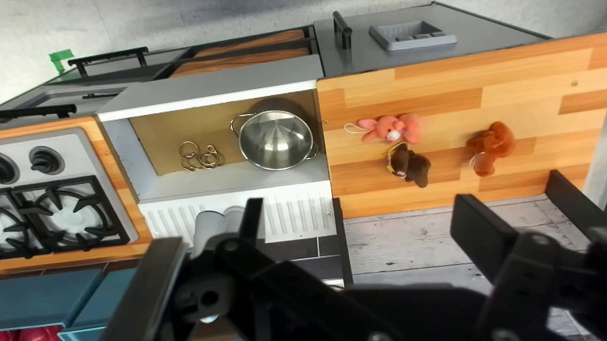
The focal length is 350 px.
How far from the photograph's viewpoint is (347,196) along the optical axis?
1.859 feet

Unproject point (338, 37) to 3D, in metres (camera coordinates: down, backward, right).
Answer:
(-0.267, -0.698, 0.072)

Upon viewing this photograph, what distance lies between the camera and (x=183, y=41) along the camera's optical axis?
3.294 feet

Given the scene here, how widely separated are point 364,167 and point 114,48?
0.872m

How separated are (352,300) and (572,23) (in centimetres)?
131.6

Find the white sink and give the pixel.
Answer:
[209,105]

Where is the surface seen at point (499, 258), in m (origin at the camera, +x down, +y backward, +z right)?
(0.032, -0.126, 0.071)

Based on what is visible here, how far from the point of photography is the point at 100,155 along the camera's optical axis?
53.0 cm

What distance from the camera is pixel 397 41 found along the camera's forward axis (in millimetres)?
559

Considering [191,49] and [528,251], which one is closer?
[528,251]

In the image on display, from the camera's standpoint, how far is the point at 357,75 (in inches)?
18.44

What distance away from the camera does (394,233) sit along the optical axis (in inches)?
21.66

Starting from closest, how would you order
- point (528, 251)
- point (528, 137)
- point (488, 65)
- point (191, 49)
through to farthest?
point (528, 251), point (488, 65), point (528, 137), point (191, 49)

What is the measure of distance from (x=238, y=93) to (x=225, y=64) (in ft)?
0.890

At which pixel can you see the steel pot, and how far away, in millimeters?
[276, 142], 592 millimeters

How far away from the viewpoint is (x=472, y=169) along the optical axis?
53.8cm

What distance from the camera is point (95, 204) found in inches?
21.61

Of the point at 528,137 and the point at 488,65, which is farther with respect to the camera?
the point at 528,137

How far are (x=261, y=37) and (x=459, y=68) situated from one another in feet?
2.031
